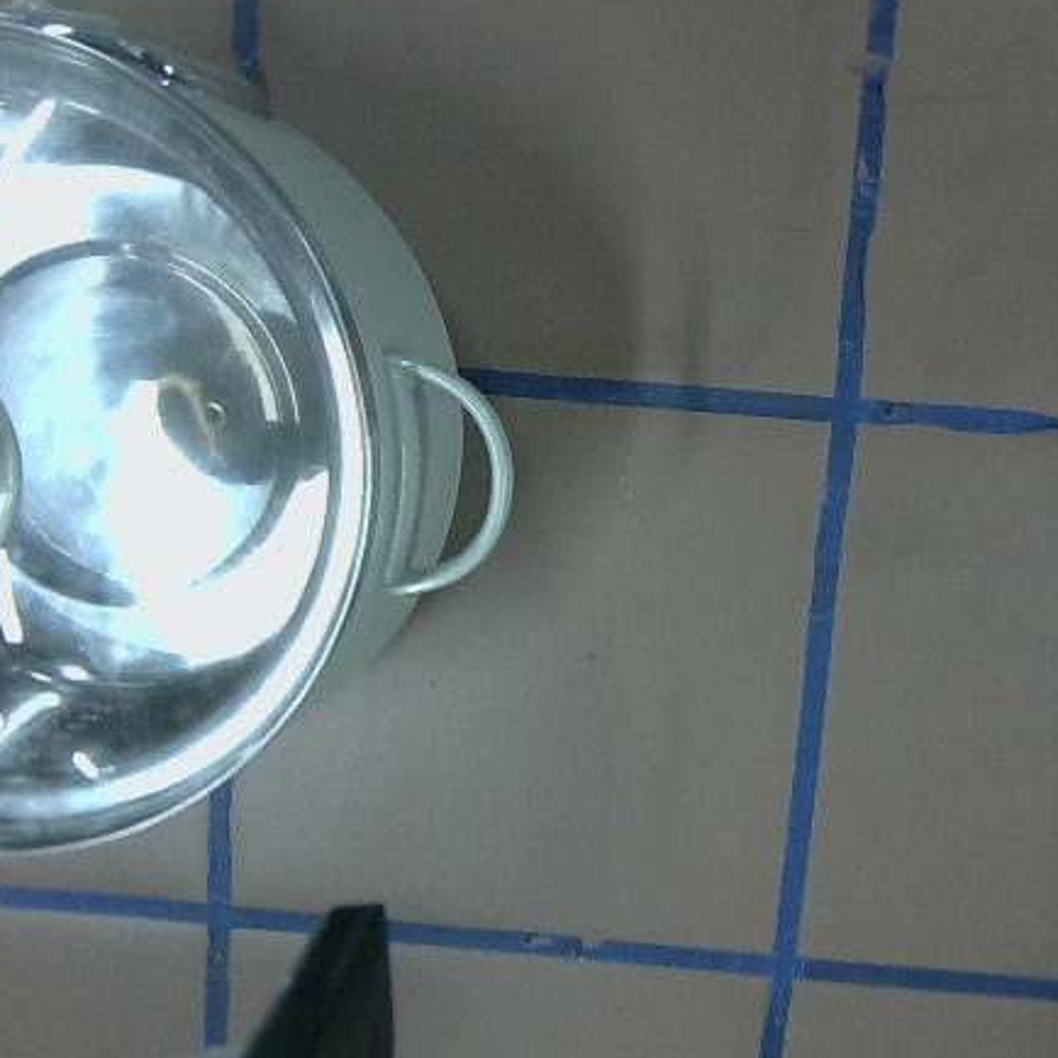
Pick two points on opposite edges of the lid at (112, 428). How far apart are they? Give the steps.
Actual size ≈ 22.5 cm
Opposite edges: (112, 57), (112, 830)
Size in the image = 830 - 57 = 773 px
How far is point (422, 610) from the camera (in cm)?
46.3
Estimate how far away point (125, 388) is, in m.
0.406
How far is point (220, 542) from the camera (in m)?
0.408
